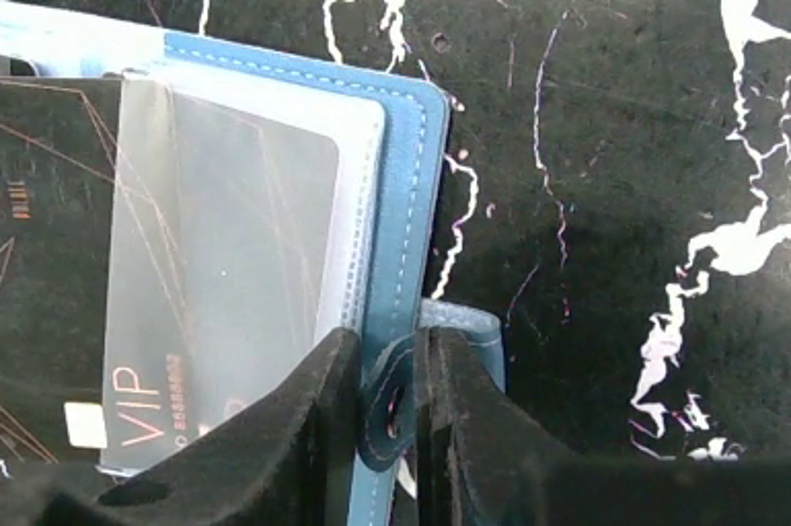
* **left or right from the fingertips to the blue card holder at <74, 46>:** left
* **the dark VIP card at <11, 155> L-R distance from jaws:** 7.3 cm left
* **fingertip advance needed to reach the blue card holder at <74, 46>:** 5.4 cm
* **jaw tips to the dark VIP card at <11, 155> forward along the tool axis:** 3.3 cm
